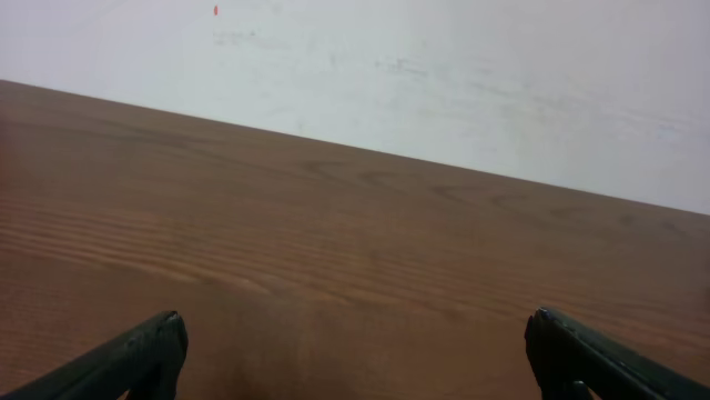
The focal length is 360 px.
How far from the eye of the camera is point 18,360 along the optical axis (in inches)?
8.97

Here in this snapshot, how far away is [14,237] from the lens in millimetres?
307

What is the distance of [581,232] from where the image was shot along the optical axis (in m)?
0.53

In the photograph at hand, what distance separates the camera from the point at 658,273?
1.569 ft

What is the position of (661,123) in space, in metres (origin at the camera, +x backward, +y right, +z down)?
(-0.599, 0.511, -0.129)

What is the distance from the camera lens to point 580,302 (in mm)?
393

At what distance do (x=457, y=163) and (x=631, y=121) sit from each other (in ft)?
0.96

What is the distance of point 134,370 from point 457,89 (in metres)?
0.57

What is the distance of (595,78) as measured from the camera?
55.7 cm

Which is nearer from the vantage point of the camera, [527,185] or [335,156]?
[335,156]

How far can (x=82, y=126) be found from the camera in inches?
18.98

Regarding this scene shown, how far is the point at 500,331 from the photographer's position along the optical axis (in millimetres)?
333

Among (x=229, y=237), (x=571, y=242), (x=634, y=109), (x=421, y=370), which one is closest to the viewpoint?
(x=421, y=370)

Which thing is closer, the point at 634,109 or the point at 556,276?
the point at 556,276

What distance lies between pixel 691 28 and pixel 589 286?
426 mm

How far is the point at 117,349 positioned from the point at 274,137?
21.01 inches

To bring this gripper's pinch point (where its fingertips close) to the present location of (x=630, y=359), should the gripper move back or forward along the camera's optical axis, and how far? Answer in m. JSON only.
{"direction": "back", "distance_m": 0.028}

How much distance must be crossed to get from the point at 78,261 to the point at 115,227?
5.0 cm

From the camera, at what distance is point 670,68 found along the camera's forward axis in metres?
0.55

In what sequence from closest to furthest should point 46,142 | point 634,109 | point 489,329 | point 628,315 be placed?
point 489,329 < point 628,315 < point 46,142 < point 634,109

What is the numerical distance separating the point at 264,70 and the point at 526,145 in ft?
1.47

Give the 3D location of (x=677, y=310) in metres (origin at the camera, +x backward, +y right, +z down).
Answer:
(-0.417, 0.374, 0.128)

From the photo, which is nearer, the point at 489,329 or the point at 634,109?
the point at 489,329

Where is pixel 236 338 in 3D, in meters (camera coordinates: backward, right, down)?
(-0.272, -0.092, 0.104)

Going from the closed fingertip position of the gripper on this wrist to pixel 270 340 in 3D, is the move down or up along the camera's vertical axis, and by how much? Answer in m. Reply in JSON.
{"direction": "down", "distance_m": 0.074}

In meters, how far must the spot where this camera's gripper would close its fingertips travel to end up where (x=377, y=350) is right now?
0.21

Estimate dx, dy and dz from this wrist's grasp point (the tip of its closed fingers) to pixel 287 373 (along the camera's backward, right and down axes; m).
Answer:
(-0.161, -0.049, 0.090)
